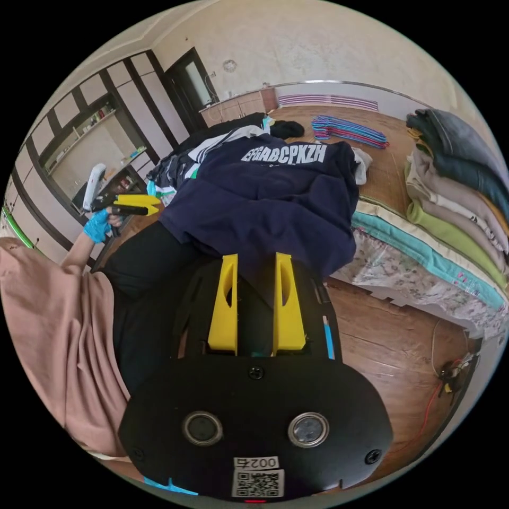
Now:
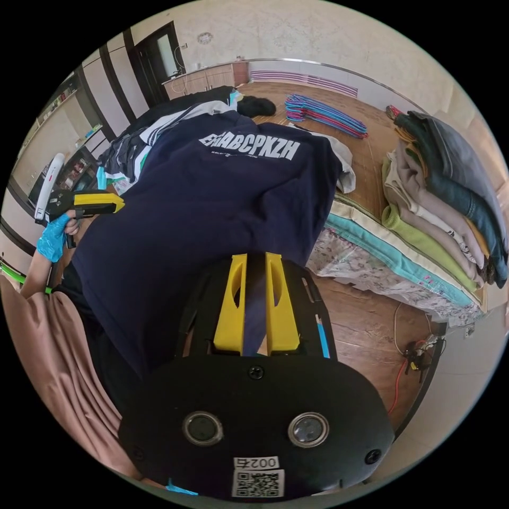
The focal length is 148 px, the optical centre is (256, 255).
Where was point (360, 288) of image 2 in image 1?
[398, 303]
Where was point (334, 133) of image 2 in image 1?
[358, 146]
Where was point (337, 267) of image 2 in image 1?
[371, 272]
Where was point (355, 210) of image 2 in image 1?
[380, 208]
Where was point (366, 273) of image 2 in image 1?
[401, 279]
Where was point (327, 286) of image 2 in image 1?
[364, 301]
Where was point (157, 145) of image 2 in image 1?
[205, 163]
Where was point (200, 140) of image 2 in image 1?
[242, 157]
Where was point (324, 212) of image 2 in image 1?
[351, 209]
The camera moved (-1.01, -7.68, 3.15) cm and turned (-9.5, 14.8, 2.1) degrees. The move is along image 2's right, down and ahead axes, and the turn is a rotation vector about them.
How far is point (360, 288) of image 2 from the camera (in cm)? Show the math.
Same point in image 1: (398, 303)
Lens distortion: too large to triangulate
Depth: about 82.3 cm
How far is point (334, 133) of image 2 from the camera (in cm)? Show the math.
Same point in image 1: (358, 146)
Lens distortion: too large to triangulate
Depth: about 47.8 cm
